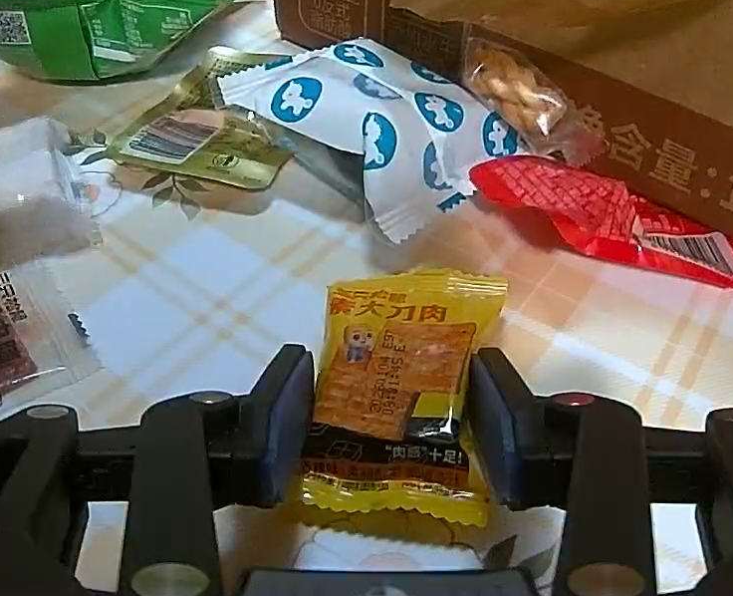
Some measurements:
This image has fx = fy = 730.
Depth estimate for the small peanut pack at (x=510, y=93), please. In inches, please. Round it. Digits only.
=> 8
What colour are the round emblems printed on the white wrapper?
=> The round emblems on the white wrapper are blue.
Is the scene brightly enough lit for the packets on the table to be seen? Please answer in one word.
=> Yes
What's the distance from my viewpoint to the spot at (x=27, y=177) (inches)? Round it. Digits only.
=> 8
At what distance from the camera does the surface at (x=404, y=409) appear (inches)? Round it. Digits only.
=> 5
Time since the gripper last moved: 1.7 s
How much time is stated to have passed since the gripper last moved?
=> The stated time since the gripper last moved is 1.7 seconds.
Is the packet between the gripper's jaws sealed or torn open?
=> It appears sealed
